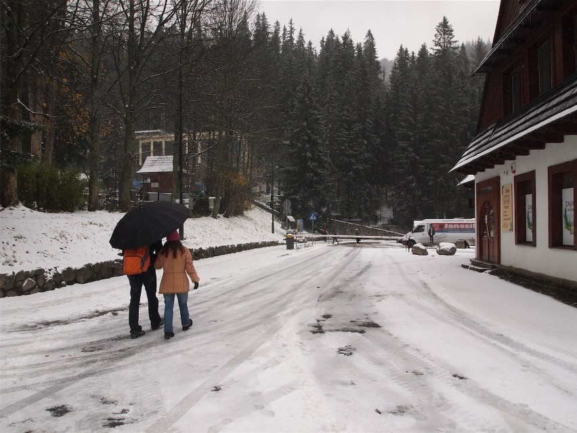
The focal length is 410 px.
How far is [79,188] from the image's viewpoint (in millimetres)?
15547

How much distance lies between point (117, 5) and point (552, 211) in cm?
1846

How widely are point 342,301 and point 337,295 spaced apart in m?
0.70

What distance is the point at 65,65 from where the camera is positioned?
21.3 metres

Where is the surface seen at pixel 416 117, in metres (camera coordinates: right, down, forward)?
(17.80, -13.79, 56.53)

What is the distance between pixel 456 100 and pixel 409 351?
2202 inches

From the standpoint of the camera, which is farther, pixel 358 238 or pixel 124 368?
pixel 358 238

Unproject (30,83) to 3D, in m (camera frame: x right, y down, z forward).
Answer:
(-10.72, -5.55, 16.86)

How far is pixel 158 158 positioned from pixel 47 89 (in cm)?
3564

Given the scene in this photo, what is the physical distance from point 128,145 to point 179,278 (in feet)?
48.7

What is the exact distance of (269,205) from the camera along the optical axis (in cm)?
5234

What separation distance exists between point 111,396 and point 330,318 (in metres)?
4.21

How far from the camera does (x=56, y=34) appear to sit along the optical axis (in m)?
13.7

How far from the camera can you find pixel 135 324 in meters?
6.29

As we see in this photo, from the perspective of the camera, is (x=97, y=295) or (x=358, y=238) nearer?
(x=97, y=295)

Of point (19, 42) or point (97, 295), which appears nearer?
point (97, 295)

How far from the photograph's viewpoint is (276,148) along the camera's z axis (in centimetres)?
4834

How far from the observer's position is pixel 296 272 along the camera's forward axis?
14.2m

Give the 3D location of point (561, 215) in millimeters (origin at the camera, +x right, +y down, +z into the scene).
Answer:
(6804, -17, 10094)

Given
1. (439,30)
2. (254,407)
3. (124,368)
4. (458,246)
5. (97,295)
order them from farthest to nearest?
(439,30)
(458,246)
(97,295)
(124,368)
(254,407)

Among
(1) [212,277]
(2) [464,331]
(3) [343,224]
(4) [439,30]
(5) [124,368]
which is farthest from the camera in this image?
(4) [439,30]

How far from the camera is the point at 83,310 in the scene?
27.0 feet

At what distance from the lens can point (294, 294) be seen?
9992 millimetres
